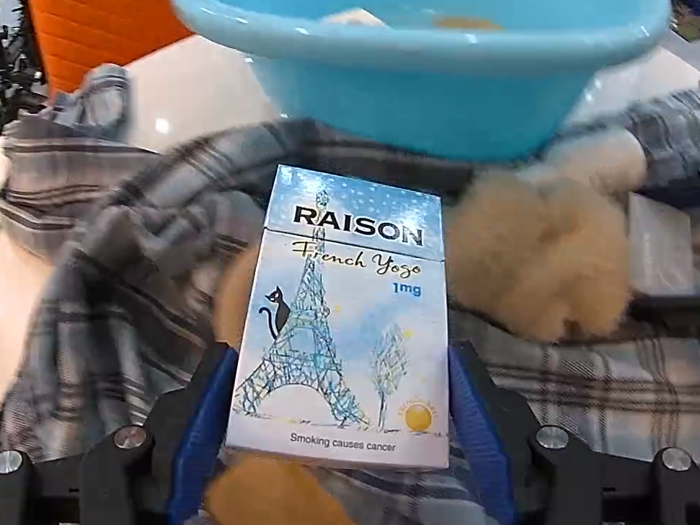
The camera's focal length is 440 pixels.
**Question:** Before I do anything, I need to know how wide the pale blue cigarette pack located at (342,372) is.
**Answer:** Roughly 55 millimetres

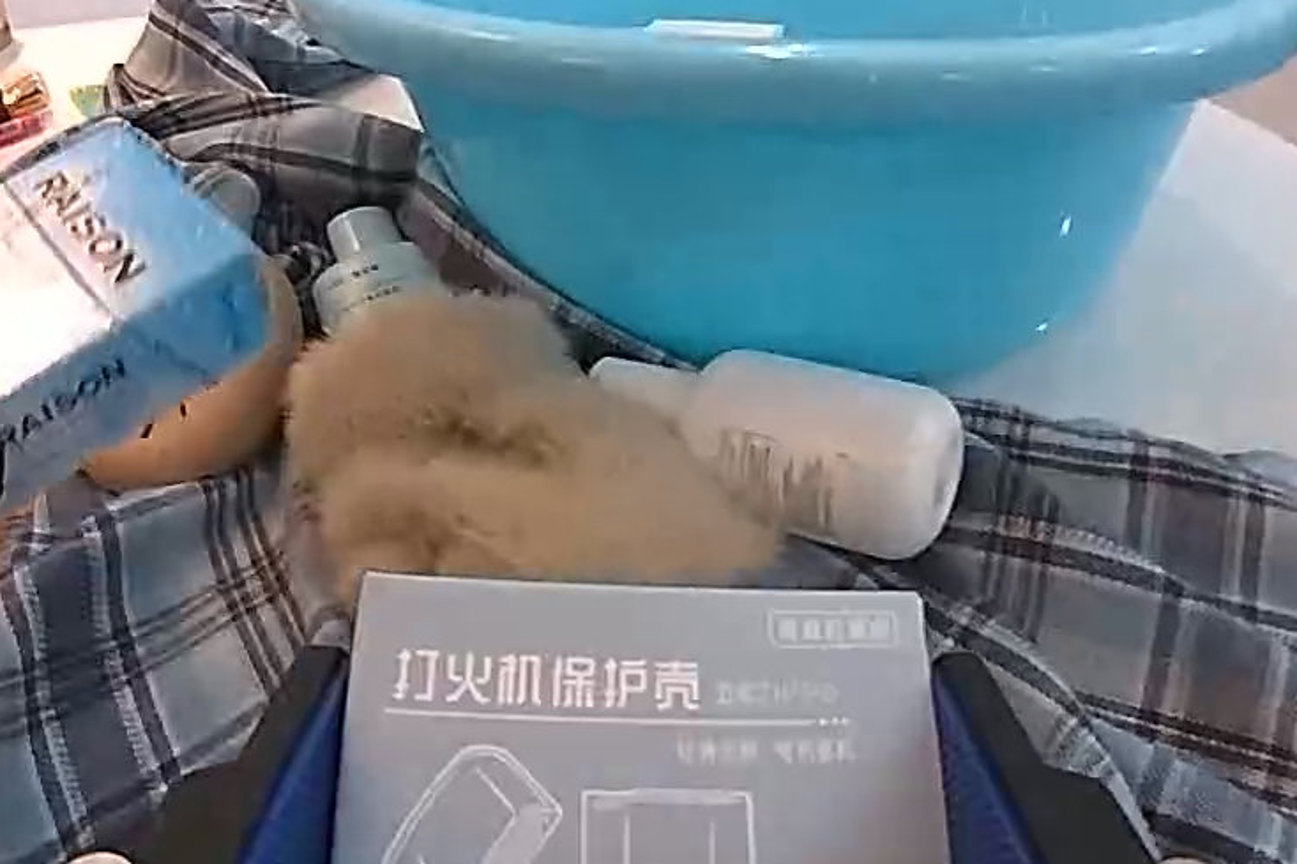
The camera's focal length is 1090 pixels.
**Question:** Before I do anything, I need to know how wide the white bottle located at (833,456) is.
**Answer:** Roughly 34 millimetres

